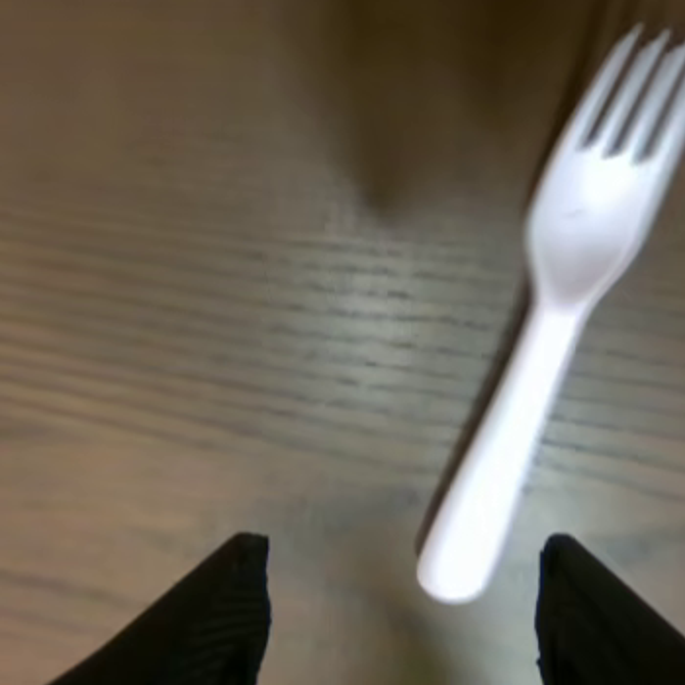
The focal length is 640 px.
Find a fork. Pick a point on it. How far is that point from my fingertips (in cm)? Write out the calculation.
Where the fingertips would meet: pixel (385, 567), depth ≈ 9.5 cm
Fork: pixel (629, 128), depth ≈ 13.7 cm
Forward = object depth − fingertip depth = 13.7 − 9.5 = 4.2 cm
Right of the fingertips ≈ 5.2 cm
Down from the fingertips ≈ -8.0 cm
Total distance = √(forward² + right² + down²) = √(4.2² + 5.2² + (-8.0)²) = 10.4 cm
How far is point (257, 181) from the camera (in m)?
0.151
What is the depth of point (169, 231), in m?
0.159
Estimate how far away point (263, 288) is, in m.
0.163
